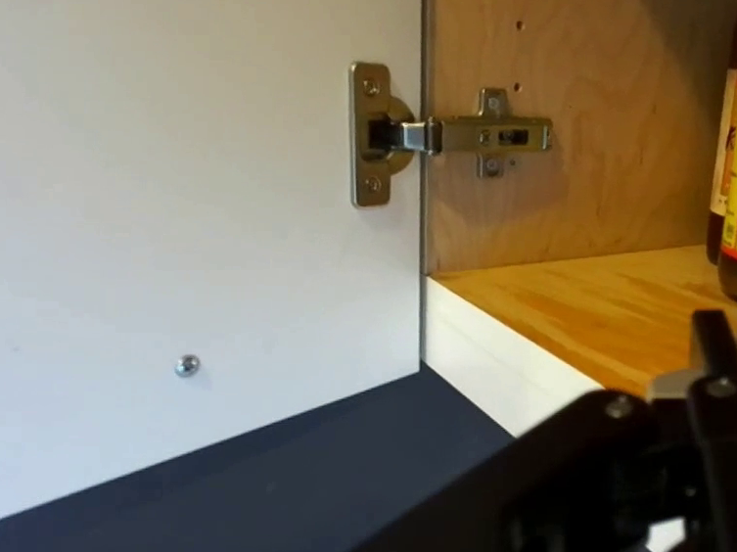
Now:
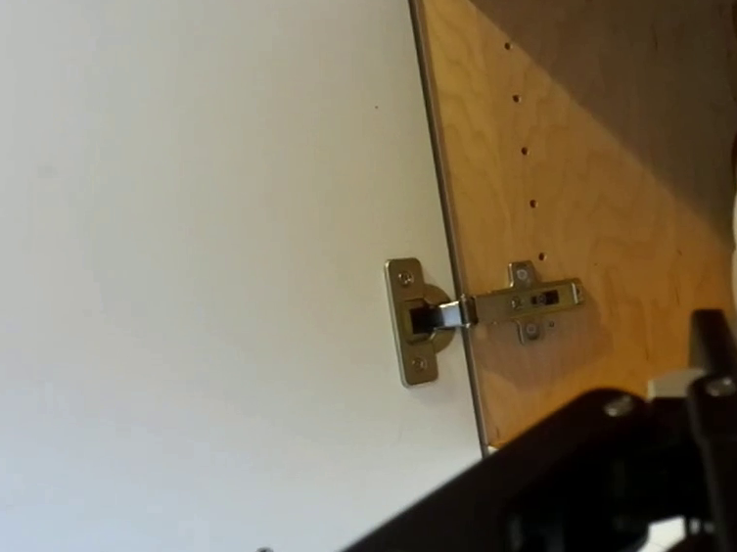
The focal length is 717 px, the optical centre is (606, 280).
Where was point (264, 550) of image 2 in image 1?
[189, 357]
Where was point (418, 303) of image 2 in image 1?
[379, 116]
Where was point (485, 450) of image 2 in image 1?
[426, 286]
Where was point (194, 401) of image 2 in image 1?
[121, 194]
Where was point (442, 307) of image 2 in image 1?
[405, 126]
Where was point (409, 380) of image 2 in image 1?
[359, 200]
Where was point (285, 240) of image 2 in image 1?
[240, 18]
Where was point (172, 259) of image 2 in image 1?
[101, 19]
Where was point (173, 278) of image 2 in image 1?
[102, 42]
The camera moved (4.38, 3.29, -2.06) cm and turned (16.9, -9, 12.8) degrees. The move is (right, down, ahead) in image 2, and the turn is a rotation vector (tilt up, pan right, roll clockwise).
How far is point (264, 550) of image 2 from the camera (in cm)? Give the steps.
Match in image 1: (189, 357)
Lens distortion: small
Without the rotation = (189, 357) rotated by (-16.9, 9, -12.8) degrees = (348, 652)
Disparity in y = 652 - 550 = 102 px
Pixels from centre = 652 - 280 = 372 px
Depth = (focal length · move down - pixels from centre · move ahead) / disparity = (717 · 3.29 - 372 · (-2.06)) / 102 = (2358.93 - (-766.32)) / 102 = 3125.25 / 102 = 30.6 cm
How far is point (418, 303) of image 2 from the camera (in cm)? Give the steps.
Match in image 1: (379, 116)
Lens distortion: small
Without the rotation = (379, 116) rotated by (-16.9, 9, -12.8) degrees = (494, 370)
Disparity in x = 494 - 418 = 76 px
Pixels from centre = 494 - 606 = -112 px
Depth = (focal length · move right - pixels from centre · move ahead) / disparity = (717 · 4.38 - (-112) · (-2.06)) / 76 = (3140.46 - 230.72) / 76 = 2909.74 / 76 = 38.3 cm
